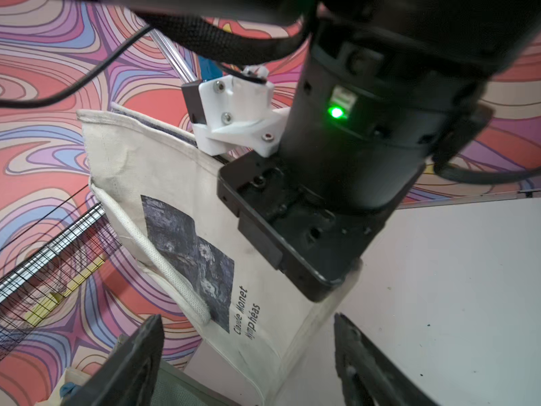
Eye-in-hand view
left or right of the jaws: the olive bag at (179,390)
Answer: It's left for the olive bag at (179,390).
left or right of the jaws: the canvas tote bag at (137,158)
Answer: It's left for the canvas tote bag at (137,158).
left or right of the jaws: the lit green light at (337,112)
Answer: It's right for the lit green light at (337,112).
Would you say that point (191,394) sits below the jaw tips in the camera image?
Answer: Yes.
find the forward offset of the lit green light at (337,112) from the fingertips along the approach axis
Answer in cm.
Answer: Estimated 1.7 cm.
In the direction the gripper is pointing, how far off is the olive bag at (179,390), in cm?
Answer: Looks like 9.4 cm.
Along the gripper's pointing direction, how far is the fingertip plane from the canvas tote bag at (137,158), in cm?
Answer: The canvas tote bag at (137,158): 15.8 cm.
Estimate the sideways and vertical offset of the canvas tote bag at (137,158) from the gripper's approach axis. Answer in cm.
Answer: Shift 10.8 cm left and 2.0 cm up.
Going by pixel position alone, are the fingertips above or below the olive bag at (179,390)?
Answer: The fingertips appear above the olive bag at (179,390) in the photo.
